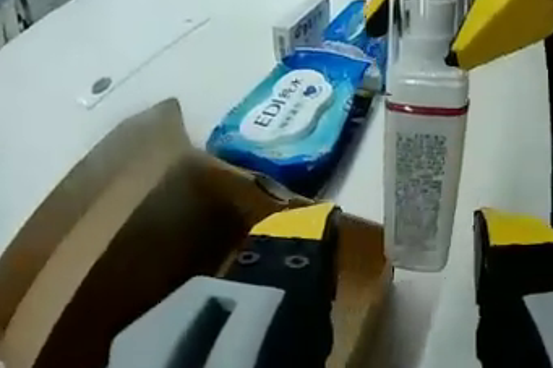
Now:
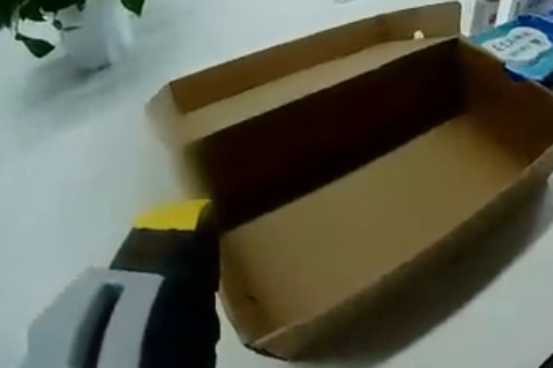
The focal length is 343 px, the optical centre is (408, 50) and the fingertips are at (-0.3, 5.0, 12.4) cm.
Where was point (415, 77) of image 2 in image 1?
[168, 223]
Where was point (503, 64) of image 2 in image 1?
[258, 176]
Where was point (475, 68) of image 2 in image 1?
[231, 190]
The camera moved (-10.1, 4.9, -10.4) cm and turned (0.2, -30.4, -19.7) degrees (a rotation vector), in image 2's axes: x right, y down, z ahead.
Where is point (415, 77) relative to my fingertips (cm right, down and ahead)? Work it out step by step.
Match in image 1: (168, 223)
Lens distortion: too large to triangulate
Depth by eye ≈ 33.5 cm
Right of the camera = (x − centre x) × depth ÷ focal length = (415 − 408) × 33.5 ÷ 343 = 0.7 cm
Down from the camera = (y − centre y) × depth ÷ focal length = (77 − 50) × 33.5 ÷ 343 = 2.6 cm
From the fingertips = (right, down, depth) − fingertips = (0.7, 2.6, 33.5) − (-0.3, 5.0, 12.4) = (1.0, -2.4, 21.1) cm
Between the fingers? no
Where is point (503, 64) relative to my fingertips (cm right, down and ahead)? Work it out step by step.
Match in image 1: (258, 176)
Lens distortion: too large to triangulate
Depth by eye ≈ 31.6 cm
Right of the camera ≈ 9.0 cm
Down from the camera ≈ 1.2 cm
From the fingertips = (right, down, depth) − fingertips = (9.0, 1.2, 31.6) − (-0.3, 5.0, 12.4) = (9.3, -3.8, 19.2) cm
Between the fingers? no
